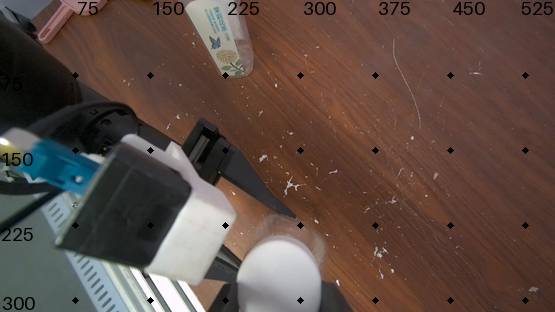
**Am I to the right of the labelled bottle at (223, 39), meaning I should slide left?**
Yes

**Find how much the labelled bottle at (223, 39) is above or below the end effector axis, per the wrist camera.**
Target offset 11.8 cm up.

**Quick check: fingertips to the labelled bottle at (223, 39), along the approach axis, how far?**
25.0 cm ahead.

